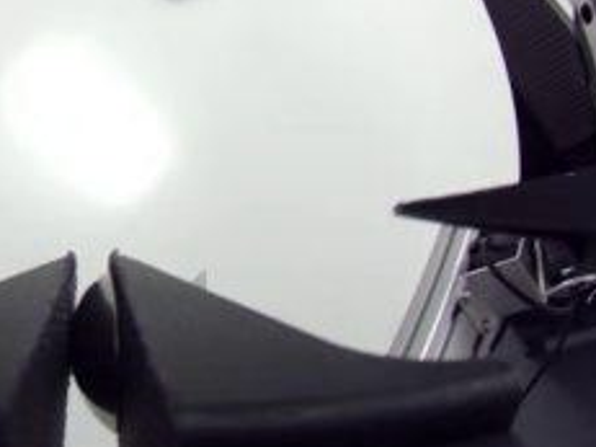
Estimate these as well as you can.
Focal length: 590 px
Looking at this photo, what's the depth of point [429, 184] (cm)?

roughly 55.8 cm

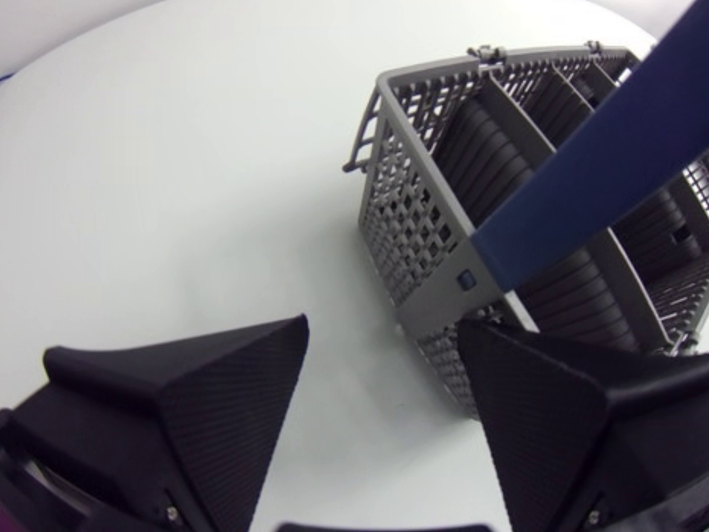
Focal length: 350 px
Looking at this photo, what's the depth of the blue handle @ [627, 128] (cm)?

roughly 4.1 cm

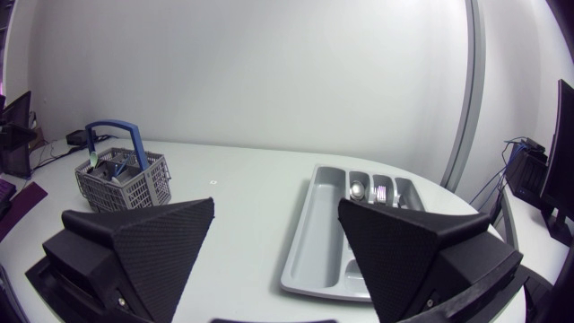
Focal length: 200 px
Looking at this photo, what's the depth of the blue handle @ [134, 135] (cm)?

roughly 31.0 cm

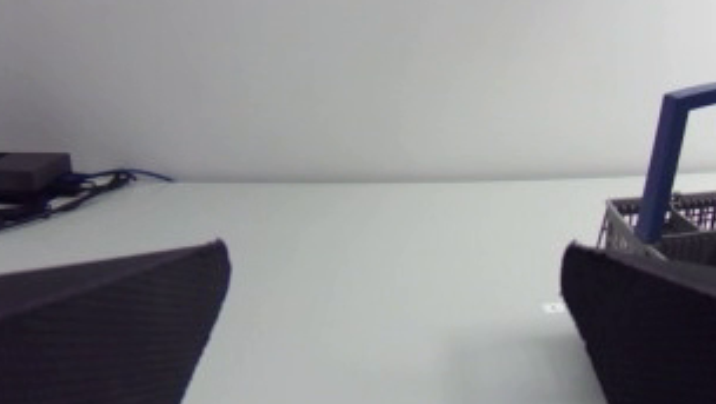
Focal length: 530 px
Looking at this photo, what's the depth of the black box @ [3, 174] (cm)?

roughly 68.5 cm

